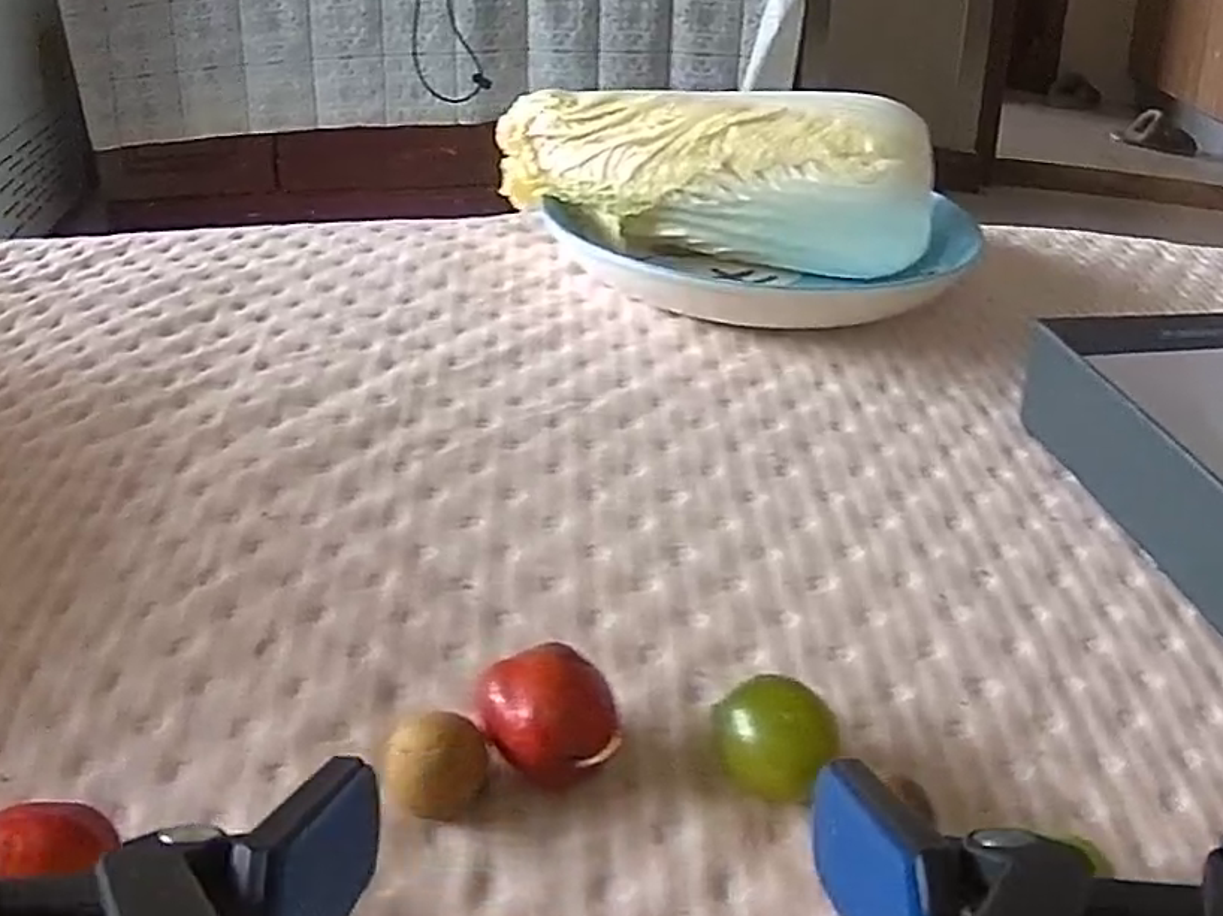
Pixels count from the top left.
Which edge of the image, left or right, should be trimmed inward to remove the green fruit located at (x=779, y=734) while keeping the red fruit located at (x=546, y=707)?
right
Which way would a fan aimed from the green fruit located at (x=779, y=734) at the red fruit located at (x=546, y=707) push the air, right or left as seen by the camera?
left
